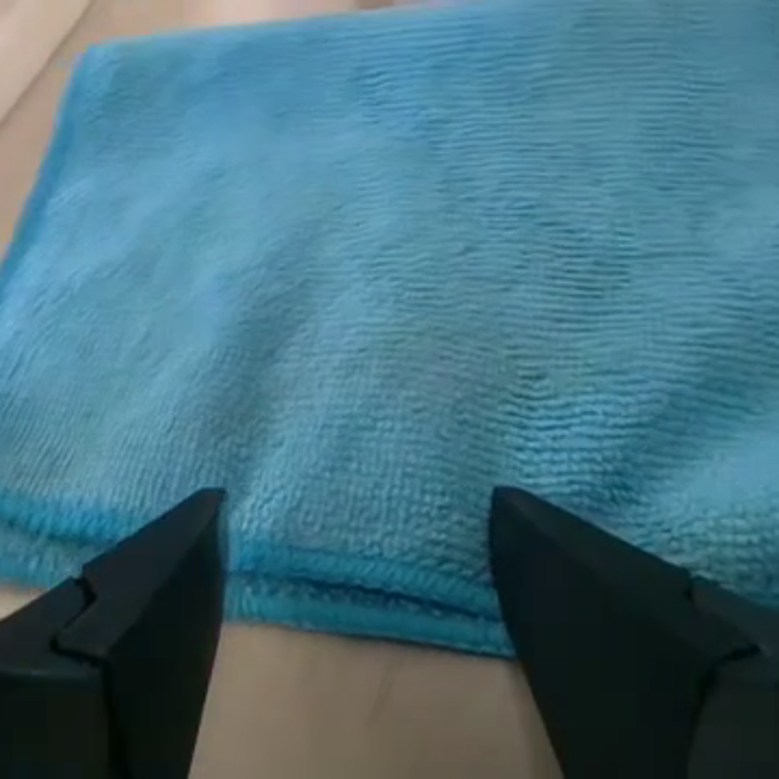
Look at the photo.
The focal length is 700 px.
* **the light blue towel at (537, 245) ahead of fingertips along the tool axis (millimetres):** 39
* **horizontal and vertical fingertip correction for the light blue towel (millimetres; count right and up as positive):** [+36, +37]
